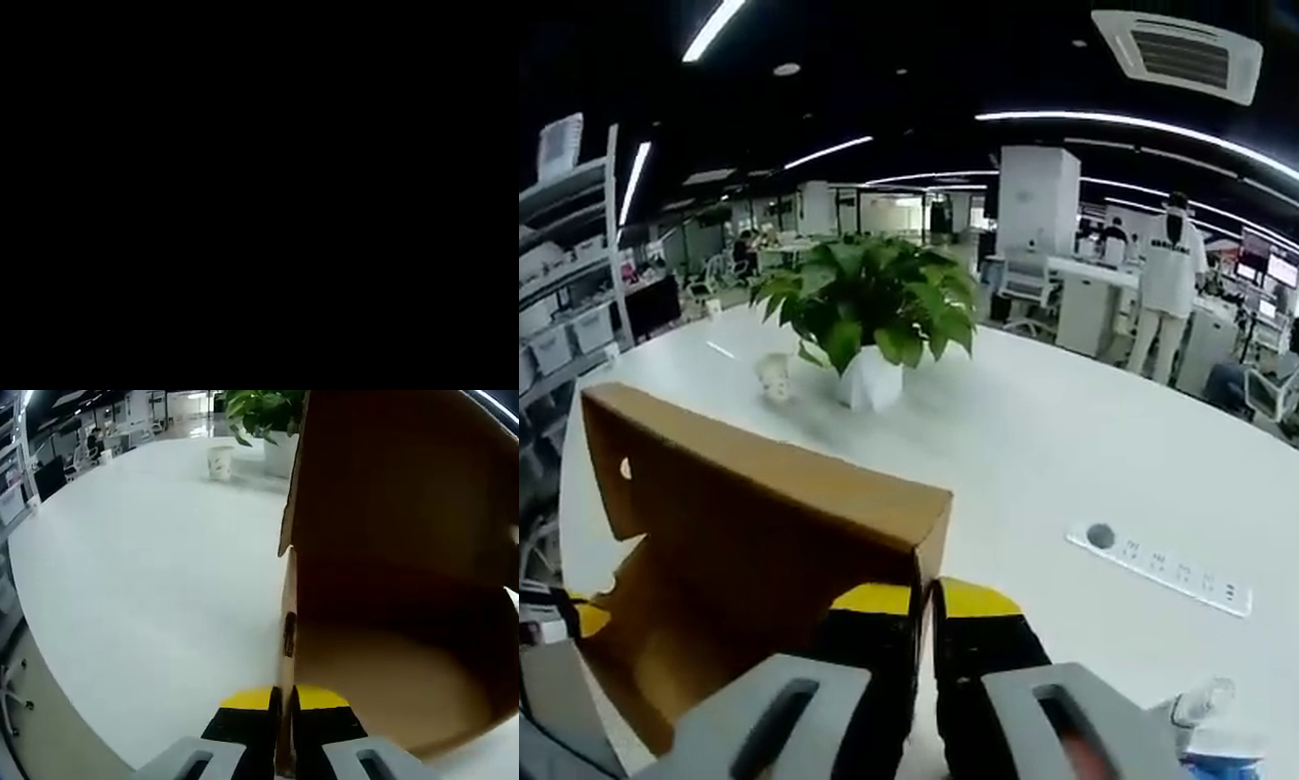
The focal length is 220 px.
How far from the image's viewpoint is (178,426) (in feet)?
14.210

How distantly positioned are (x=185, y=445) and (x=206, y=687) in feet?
3.784

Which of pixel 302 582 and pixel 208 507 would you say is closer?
pixel 302 582

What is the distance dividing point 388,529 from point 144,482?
650 millimetres

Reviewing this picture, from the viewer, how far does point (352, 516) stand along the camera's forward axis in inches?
6.04

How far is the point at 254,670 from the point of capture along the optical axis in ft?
0.614

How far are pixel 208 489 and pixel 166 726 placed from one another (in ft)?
1.522

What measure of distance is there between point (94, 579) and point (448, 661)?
0.496 metres

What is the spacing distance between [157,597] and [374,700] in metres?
0.259

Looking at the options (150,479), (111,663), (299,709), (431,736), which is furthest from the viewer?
(150,479)

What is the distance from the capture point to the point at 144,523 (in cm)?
36.5

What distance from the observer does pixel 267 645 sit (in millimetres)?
206

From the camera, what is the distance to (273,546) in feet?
1.023

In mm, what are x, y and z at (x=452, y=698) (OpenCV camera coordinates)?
(207, 124, 142)

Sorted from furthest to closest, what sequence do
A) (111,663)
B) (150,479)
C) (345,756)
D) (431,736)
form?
1. (150,479)
2. (111,663)
3. (431,736)
4. (345,756)

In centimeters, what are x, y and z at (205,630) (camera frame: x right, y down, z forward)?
(-5.5, 4.6, 21.6)

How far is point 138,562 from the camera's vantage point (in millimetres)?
289

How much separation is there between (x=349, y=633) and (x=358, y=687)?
0.060 m

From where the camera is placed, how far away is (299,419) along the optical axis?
368 millimetres

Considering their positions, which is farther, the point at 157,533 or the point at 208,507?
the point at 208,507

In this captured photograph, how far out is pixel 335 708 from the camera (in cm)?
7.4

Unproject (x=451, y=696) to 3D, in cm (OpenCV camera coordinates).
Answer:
(20.6, 12.2, 14.4)

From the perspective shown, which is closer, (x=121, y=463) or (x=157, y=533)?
(x=157, y=533)
